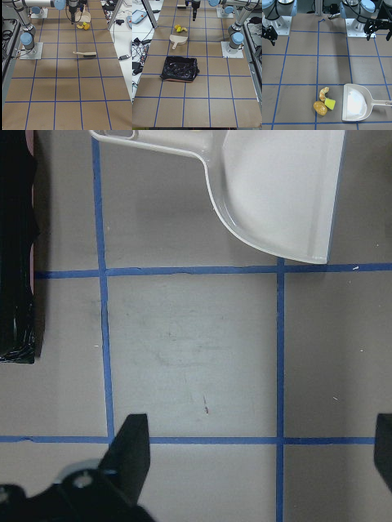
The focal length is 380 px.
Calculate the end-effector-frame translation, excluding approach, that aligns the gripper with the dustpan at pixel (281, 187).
39 millimeters to the right and 142 millimeters up
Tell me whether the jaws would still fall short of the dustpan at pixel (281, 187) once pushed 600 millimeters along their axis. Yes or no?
No
